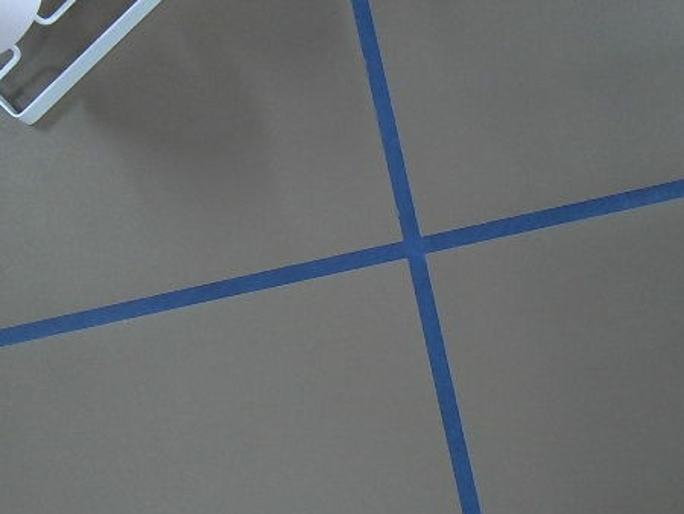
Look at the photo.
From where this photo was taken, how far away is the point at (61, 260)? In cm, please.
Approximately 42.0 cm.
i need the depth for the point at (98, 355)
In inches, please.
Approximately 16.2 in.
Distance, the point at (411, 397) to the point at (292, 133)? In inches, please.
I get 6.5 in.
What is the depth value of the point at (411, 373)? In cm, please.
Maybe 39.0 cm.
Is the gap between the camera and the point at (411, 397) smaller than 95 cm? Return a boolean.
True
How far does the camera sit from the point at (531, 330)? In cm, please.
The depth is 38.5 cm.
